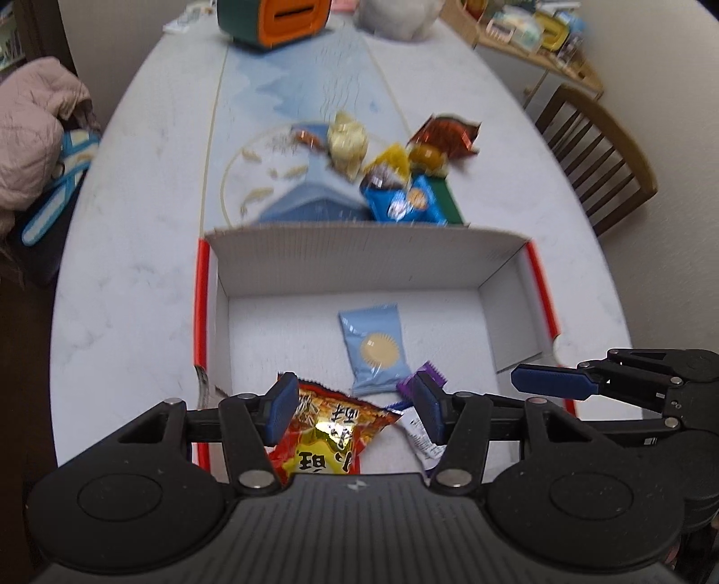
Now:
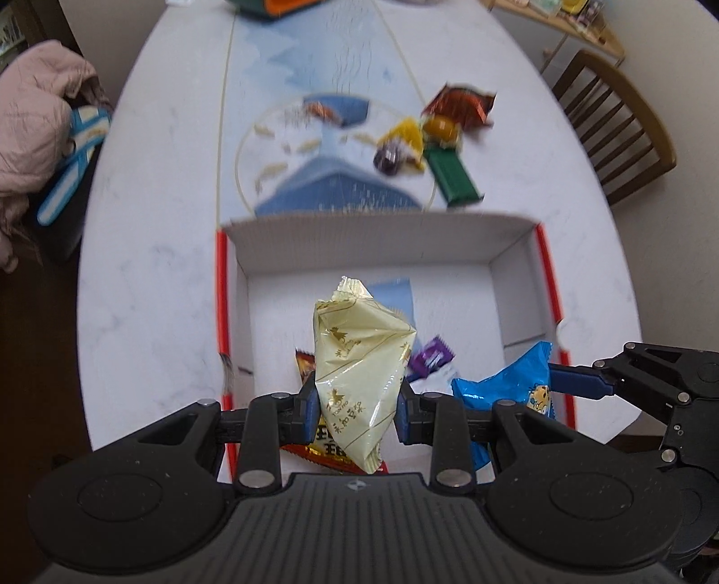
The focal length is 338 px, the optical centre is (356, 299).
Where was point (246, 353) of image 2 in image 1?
[224, 377]
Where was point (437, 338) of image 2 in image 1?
[427, 364]
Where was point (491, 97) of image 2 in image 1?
[476, 126]
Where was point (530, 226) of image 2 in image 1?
[520, 243]
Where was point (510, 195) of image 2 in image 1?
[497, 222]
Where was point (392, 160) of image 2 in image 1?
[378, 185]
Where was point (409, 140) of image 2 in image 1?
[396, 167]
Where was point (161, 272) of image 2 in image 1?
[140, 290]
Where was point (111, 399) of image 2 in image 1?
[81, 420]
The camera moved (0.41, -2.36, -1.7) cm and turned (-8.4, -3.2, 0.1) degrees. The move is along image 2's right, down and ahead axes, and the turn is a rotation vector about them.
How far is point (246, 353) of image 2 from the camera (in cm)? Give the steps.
In image 1: (224, 377)
Lens distortion: too large to triangulate
Depth ≈ 28.2 cm
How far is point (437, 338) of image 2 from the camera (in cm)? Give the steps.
In image 1: (427, 364)
Lens distortion: small
Corrected for the turn = (427, 364) rotated by (8.4, 3.2, -0.1) degrees = (446, 314)
Disparity in y = 314 - 338 = -24 px
Pixels from centre = 314 - 299 = 15 px
Depth = (focal length × move down - pixels from centre × move ahead) / disparity = (338 × (-2.36) - 15 × (-1.7)) / (-24) = (-797.68 - (-25.5)) / (-24) = -772.18 / (-24) = 32.2 cm
